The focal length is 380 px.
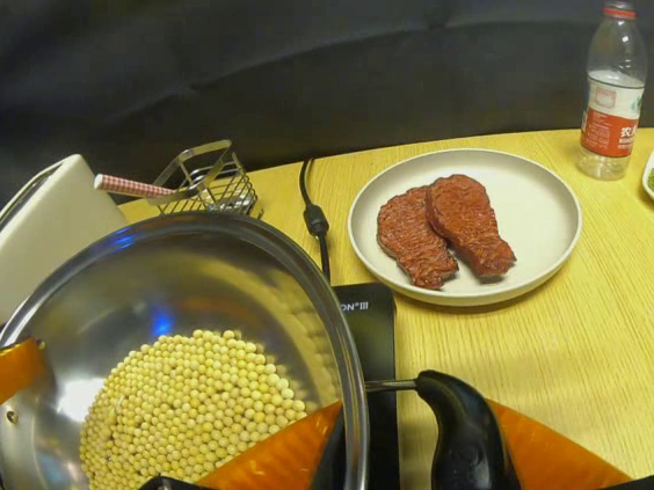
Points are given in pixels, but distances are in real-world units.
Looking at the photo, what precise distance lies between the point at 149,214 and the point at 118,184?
205mm

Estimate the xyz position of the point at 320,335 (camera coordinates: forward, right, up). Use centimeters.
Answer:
(15.2, -0.4, -4.3)

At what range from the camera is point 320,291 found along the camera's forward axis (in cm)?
14.5

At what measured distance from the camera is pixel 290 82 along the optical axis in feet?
1.407

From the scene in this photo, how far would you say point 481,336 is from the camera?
9.55 inches

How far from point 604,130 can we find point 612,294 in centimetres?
20.0

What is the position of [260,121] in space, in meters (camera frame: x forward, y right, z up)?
(0.470, -0.096, 0.186)

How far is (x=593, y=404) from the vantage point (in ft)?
0.561

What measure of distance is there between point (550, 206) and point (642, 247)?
0.333ft

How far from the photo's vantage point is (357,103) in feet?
1.455

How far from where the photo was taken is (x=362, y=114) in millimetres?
454

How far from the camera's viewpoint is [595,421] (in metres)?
0.162

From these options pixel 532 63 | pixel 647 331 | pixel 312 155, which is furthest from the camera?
pixel 312 155

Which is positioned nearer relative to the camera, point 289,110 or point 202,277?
point 202,277

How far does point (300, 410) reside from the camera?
0.562 feet

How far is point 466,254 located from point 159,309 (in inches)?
9.25

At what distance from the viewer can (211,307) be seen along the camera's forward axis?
0.225 metres

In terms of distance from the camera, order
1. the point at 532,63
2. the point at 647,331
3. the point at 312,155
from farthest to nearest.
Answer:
the point at 312,155
the point at 532,63
the point at 647,331

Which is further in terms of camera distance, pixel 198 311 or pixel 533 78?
pixel 533 78

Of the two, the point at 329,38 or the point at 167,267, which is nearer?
the point at 167,267

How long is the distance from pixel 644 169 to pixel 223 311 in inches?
18.31

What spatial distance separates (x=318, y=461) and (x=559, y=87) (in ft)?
1.686

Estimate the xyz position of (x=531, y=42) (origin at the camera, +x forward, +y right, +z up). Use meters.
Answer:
(0.339, 0.231, 0.289)
